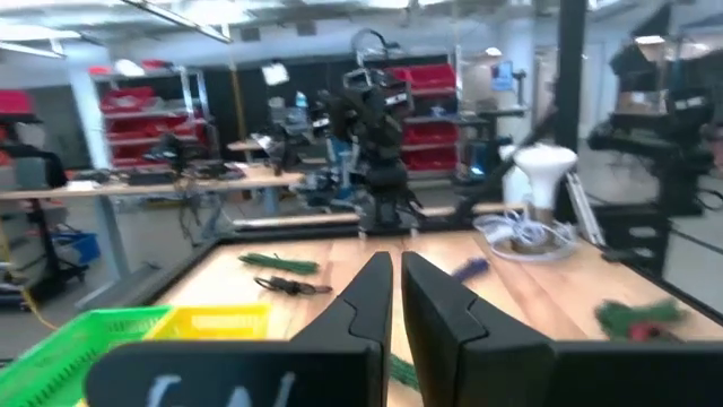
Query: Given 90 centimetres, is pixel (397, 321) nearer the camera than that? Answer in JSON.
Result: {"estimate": true}
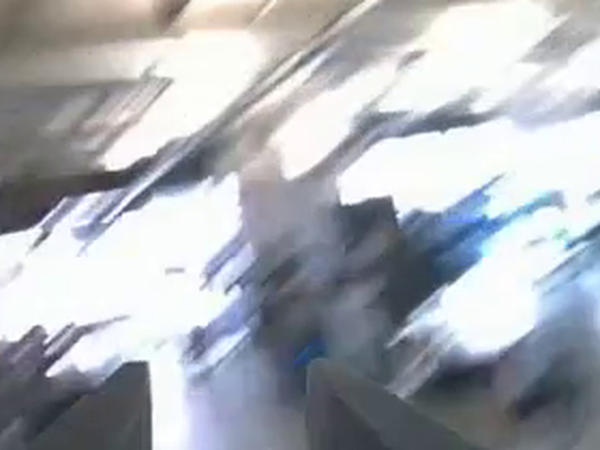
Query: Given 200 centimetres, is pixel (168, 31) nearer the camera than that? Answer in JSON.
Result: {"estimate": false}
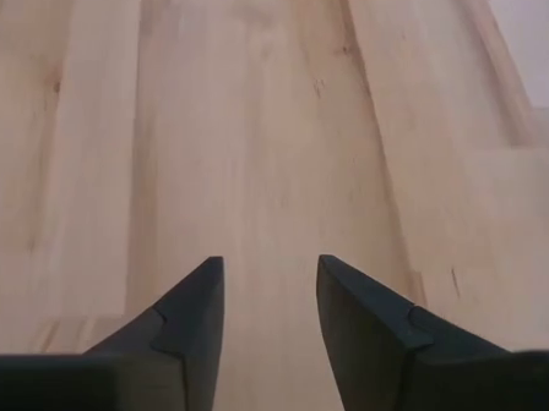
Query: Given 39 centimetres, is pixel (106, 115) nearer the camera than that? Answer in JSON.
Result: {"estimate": true}
